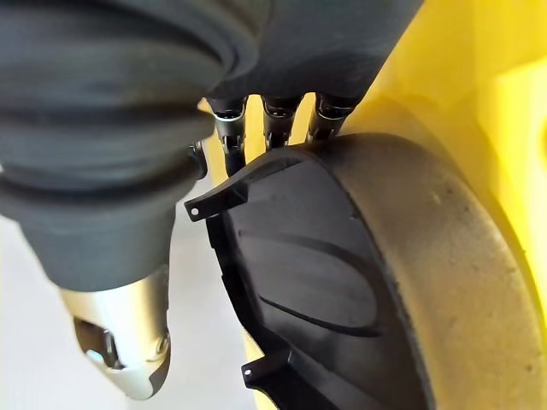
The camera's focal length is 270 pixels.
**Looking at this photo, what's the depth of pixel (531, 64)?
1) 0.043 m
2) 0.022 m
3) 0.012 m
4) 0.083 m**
4

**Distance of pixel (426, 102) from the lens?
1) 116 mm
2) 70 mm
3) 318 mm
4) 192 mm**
1

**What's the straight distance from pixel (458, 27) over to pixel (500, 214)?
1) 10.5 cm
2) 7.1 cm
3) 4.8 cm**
2

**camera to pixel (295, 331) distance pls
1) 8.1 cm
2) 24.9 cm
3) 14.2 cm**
2

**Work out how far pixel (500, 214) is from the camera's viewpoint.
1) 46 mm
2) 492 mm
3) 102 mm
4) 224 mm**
3

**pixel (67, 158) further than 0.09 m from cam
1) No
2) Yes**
1

